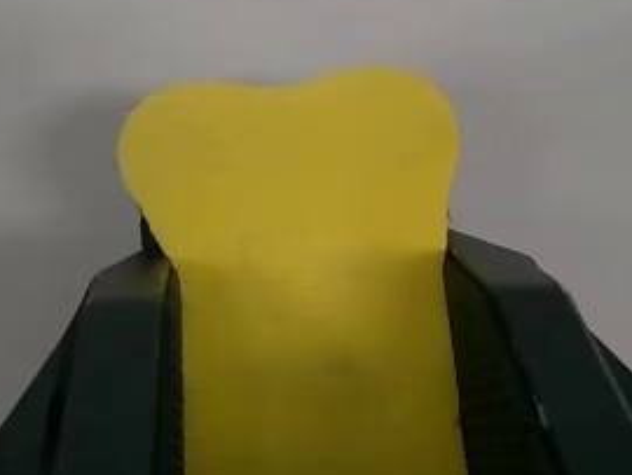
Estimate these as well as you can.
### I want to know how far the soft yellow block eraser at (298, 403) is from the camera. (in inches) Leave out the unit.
3.4

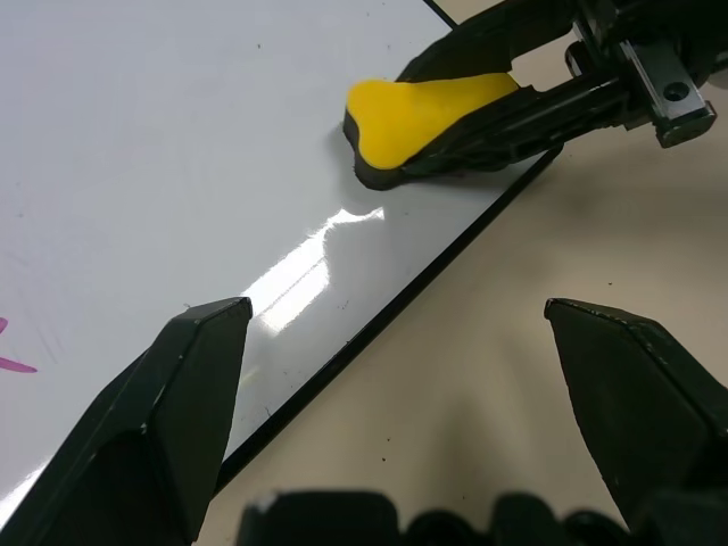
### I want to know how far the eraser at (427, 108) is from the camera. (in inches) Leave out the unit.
6.5

